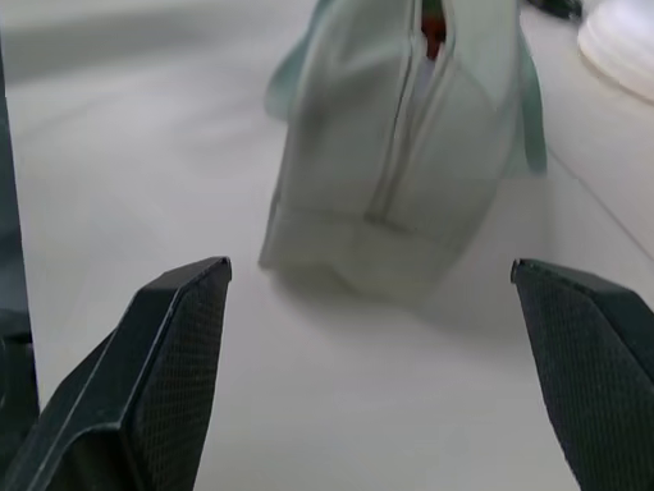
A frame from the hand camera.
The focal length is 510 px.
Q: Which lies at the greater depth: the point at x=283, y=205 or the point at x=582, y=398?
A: point at x=283, y=205
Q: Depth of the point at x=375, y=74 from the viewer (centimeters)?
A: 20
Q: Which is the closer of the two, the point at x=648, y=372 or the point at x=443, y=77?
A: point at x=648, y=372
